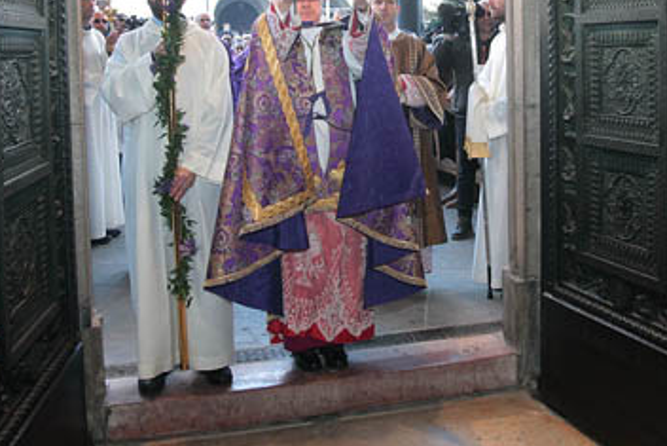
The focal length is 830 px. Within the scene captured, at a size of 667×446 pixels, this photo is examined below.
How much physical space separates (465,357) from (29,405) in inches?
89.5

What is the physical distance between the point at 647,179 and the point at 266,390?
196 centimetres

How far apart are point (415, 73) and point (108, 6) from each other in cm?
245

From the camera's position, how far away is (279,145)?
3.97 metres

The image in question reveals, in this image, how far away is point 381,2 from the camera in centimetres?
534

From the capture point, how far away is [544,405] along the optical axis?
416 centimetres

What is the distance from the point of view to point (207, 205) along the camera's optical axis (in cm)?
406

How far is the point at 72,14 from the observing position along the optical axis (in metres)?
3.41

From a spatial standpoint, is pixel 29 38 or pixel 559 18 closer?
pixel 29 38

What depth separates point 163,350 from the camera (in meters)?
3.99

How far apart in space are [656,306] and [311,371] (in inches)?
66.4

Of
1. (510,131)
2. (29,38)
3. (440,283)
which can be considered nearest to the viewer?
(29,38)

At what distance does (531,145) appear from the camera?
4.12 m

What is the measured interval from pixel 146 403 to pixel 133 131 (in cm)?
128

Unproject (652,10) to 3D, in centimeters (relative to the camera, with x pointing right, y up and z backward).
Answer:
(124, 82, -315)

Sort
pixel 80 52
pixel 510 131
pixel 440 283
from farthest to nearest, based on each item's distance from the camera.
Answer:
pixel 440 283
pixel 510 131
pixel 80 52

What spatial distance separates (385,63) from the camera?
402 cm

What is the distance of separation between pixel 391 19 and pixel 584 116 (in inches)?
88.7

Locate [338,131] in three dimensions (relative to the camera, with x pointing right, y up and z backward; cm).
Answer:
(2, 46, -412)

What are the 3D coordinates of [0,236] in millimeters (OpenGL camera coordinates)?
(-986, -36, -2471)

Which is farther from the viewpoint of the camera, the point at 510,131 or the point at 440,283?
the point at 440,283

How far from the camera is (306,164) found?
399 centimetres

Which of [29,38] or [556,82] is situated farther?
[556,82]
